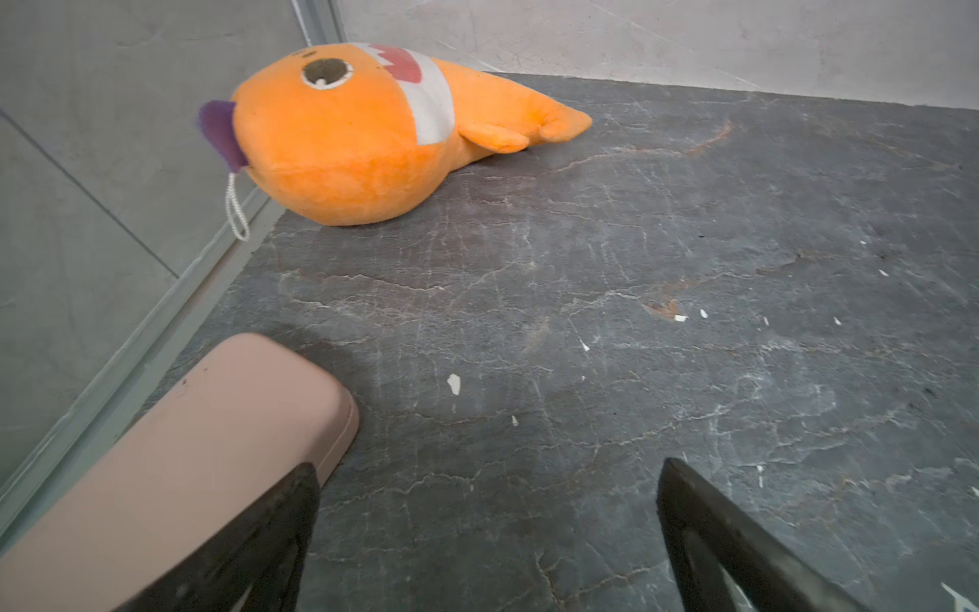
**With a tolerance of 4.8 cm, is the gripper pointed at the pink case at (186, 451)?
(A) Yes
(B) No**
(B)

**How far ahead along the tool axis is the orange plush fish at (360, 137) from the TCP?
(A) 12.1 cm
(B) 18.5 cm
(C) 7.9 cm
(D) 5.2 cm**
(A)

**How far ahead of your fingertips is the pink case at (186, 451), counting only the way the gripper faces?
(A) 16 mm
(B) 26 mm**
(B)

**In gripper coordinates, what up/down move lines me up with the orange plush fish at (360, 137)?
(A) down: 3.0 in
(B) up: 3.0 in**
(B)

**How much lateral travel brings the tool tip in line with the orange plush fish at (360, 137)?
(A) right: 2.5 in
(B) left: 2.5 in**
(B)

